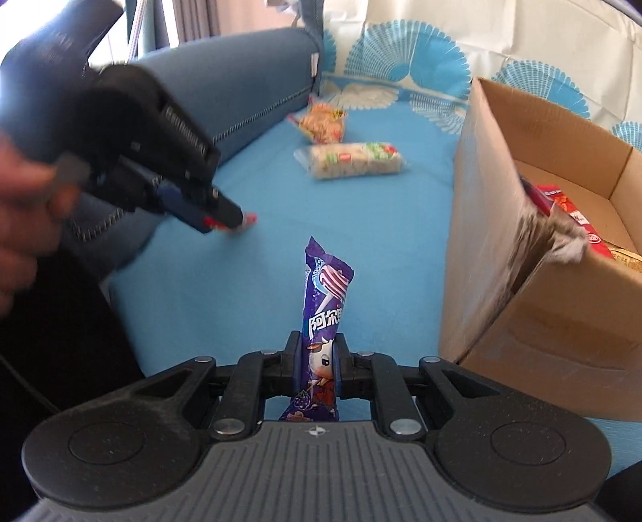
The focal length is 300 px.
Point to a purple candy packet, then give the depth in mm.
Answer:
(327, 297), 131 mm

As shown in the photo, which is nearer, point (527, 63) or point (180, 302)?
point (180, 302)

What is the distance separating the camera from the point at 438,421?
0.224 ft

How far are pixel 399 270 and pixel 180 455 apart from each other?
0.734 feet

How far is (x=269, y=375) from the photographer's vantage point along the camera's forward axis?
91 mm

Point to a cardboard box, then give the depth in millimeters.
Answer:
(522,313), 107 millimeters

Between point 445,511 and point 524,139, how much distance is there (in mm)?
442

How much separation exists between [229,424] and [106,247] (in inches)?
9.62

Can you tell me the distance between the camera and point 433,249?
0.859 feet

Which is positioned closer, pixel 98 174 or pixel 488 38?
pixel 98 174

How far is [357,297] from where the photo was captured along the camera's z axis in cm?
22.7

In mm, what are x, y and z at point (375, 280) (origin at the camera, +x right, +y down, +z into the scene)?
(47, 8, 238)

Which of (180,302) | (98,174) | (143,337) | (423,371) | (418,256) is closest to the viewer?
(423,371)

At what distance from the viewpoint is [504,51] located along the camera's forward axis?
1.280 ft

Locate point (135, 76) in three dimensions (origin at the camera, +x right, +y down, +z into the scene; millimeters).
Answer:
(-79, -84, 92)

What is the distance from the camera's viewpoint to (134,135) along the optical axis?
0.11 m

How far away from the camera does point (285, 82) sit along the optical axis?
0.45m

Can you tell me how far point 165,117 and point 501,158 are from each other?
16.6 cm

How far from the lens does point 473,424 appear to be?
53 millimetres

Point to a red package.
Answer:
(562, 204)
